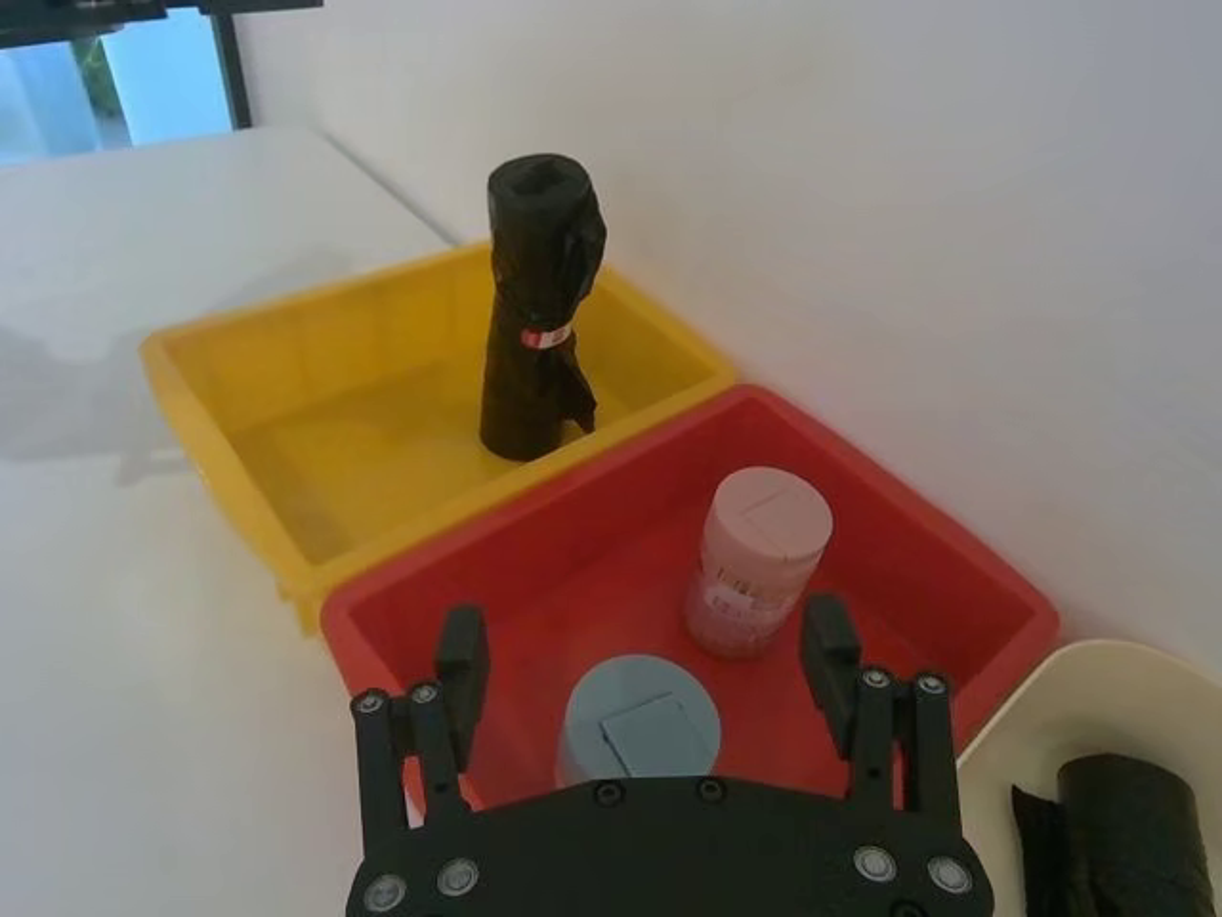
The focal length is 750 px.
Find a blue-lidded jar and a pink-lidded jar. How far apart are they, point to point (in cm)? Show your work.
Blue-lidded jar: at (638, 719), depth ≈ 23.0 cm
Pink-lidded jar: at (758, 558), depth ≈ 29.0 cm
Gap across the image ≈ 6.4 cm
Depth gap = 29.0 − 23.0 = 6.0 cm
Total distance = √(gap across the image² + depth gap²) = √(6.4² + 6.0²) = 8.8 cm
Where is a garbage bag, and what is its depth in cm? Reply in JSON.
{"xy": [1121, 835], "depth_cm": 27.0}
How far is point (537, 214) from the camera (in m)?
0.302
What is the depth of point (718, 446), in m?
0.381
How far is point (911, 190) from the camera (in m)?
0.300
